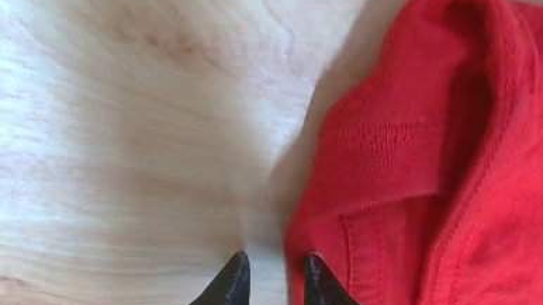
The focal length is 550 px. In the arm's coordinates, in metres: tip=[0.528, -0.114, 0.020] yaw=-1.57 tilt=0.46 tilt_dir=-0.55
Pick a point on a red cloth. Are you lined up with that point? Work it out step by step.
Red cloth: pixel (512, 197)
Going straight down, the gripper lands at: (272, 261)
Offset right in the image ≈ 0.062 m
Offset up in the image ≈ 0.019 m
Image right, in the arm's axes = (cos(yaw), sin(yaw)) = (cos(-1.57), sin(-1.57)) = (0.001, -1.000)
Image up, in the arm's axes = (-sin(yaw), cos(yaw)) = (1.000, 0.001)
Move = offset right * image right + offset up * image up = 0.062 * (0.001, -1.000) + 0.019 * (1.000, 0.001) = (0.019, -0.062) m
Goal = tip + move = (0.528, -0.114) + (0.019, -0.062) = (0.547, -0.176) m
Distance to move = sqrt(0.019^2 + (-0.062)^2) = 0.065 m
Lined up (within 0.02 m)? 0.065 >= 0.02, so no
